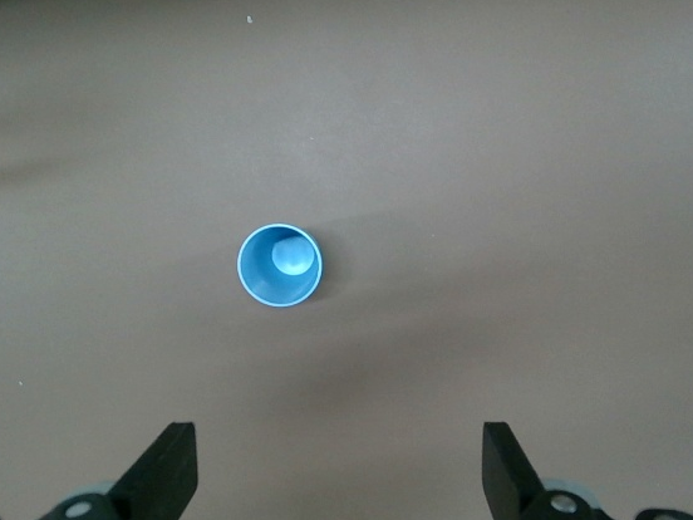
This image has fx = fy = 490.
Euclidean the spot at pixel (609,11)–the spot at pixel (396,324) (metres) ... 0.430
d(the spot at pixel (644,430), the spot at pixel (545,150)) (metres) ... 0.374
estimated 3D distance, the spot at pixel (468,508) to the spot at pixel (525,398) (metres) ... 0.158
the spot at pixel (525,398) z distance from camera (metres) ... 0.588
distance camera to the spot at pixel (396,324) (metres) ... 0.576
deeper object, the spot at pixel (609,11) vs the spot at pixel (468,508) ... spot at pixel (468,508)
